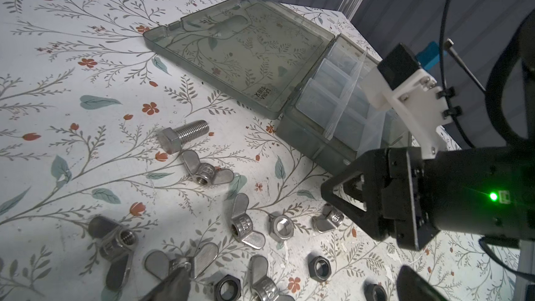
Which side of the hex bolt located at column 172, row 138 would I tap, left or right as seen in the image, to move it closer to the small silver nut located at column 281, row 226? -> Left
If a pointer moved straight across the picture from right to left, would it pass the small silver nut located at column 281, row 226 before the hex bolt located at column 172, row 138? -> Yes
